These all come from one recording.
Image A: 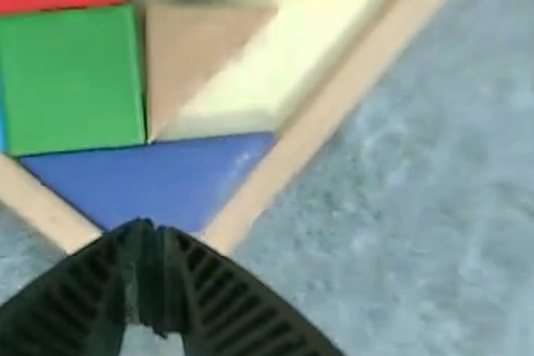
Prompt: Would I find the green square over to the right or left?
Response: Left

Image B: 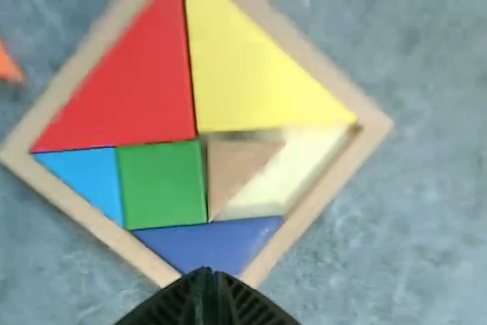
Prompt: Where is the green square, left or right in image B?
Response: Left

